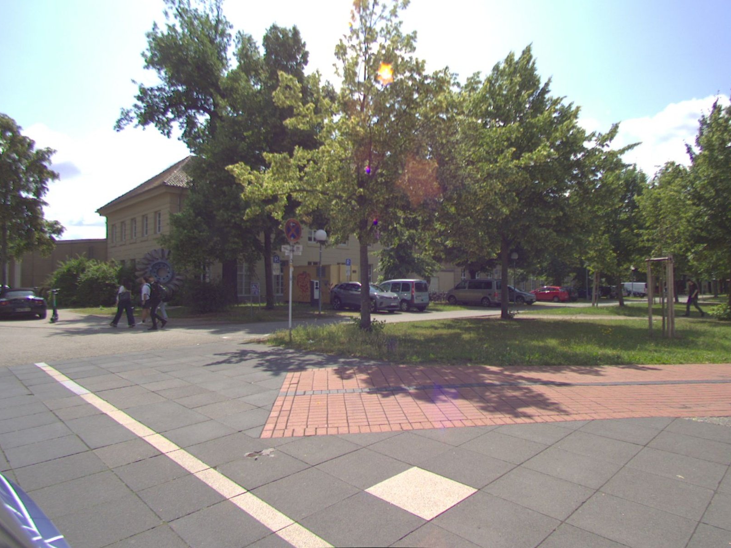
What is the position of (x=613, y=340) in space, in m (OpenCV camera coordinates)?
(6.03, 1.58, 10.89)

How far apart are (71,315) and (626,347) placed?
979 inches

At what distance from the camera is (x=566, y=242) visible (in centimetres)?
1264

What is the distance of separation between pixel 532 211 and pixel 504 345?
560 centimetres

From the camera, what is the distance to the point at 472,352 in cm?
929

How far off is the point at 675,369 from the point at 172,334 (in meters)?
13.3

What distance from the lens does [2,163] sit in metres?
21.8

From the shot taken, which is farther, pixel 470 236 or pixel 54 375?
pixel 470 236

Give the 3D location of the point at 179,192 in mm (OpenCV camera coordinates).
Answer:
(-12448, -5335, 30897)

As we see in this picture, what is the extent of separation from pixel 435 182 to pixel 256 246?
1402 centimetres

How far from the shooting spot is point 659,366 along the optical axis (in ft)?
25.7

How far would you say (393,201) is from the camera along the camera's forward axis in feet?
35.9

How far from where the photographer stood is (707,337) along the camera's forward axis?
1146 centimetres

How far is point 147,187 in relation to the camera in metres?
36.9

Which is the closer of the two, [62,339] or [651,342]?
[651,342]

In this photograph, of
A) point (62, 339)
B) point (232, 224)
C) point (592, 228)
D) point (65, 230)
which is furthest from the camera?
point (65, 230)

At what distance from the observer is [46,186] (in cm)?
2326

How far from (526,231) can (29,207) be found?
23.1 metres

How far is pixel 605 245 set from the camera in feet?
48.1

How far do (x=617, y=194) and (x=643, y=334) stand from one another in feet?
17.5

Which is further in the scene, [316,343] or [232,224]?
[232,224]

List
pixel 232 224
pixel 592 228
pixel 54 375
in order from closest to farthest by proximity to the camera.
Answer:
pixel 54 375 < pixel 592 228 < pixel 232 224

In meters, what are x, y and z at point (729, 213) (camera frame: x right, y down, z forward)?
(13.61, -2.22, 16.63)
